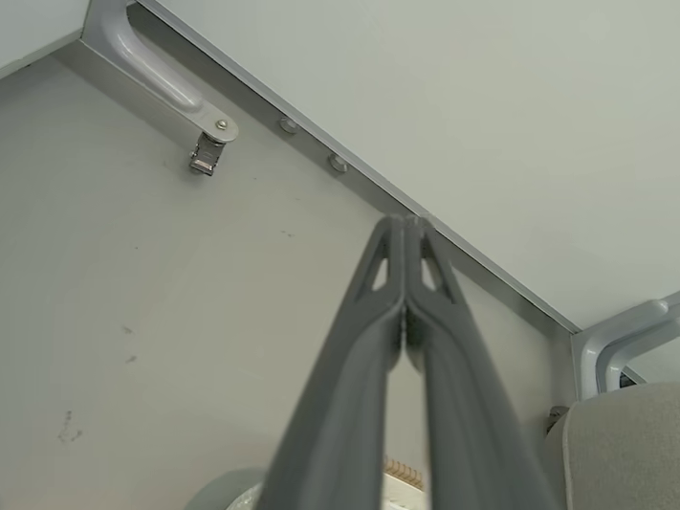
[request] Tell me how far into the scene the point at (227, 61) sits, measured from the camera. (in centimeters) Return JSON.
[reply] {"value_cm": 67.1}
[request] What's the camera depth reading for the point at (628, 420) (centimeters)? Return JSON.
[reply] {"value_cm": 55.6}
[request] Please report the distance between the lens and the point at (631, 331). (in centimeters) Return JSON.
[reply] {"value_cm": 77.9}
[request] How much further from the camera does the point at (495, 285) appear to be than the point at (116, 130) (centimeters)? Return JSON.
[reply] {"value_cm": 28.3}
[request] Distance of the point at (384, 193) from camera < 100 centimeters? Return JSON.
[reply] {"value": true}
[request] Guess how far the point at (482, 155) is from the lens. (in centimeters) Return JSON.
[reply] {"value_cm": 65.2}
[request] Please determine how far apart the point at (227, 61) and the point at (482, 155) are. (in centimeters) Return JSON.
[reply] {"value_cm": 39.3}
